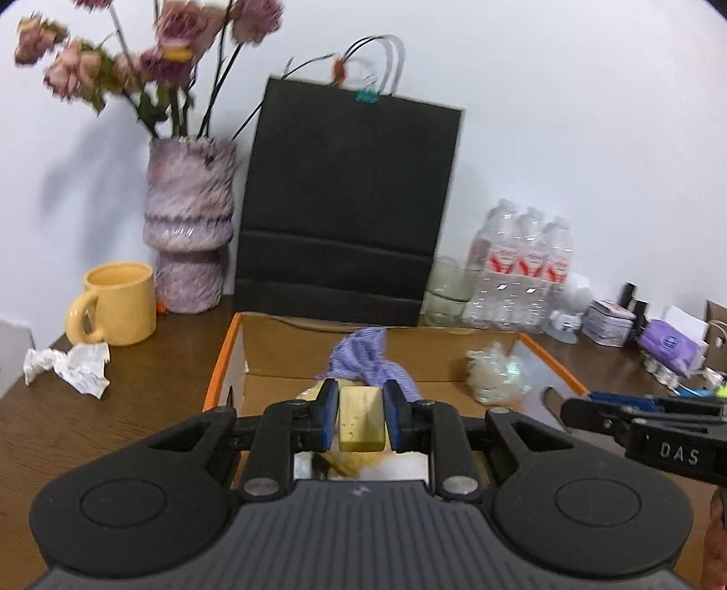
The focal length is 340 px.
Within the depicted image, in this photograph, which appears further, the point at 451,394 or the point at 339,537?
the point at 451,394

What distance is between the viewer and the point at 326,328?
0.336 m

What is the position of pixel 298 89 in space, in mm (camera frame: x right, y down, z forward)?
(-79, -264, 351)

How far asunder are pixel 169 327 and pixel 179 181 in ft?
0.622

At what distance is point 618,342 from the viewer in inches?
23.88

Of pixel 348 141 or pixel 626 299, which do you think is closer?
pixel 348 141

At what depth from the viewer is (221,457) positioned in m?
0.075

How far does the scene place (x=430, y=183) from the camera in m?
0.404

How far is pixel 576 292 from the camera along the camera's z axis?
555 mm

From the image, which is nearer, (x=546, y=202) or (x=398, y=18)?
(x=398, y=18)

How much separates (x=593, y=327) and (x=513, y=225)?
328mm

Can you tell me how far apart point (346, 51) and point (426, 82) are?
0.138 metres

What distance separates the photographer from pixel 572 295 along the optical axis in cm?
55.9

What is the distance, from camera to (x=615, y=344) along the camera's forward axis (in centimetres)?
60.8

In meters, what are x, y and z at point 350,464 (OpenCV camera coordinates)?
(-0.008, 0.102, 0.199)

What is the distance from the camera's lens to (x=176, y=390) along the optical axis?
0.964 ft

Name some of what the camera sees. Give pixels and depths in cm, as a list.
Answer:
- wooden table (136, 409): 25.5 cm
- yellow mug (118, 304): 31.5 cm
- crumpled white paper (73, 366): 25.2 cm
- brass-coloured block (361, 420): 12.8 cm
- black paper bag (346, 204): 40.9 cm
- open cardboard box (227, 359): 24.9 cm

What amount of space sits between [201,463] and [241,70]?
54.5cm
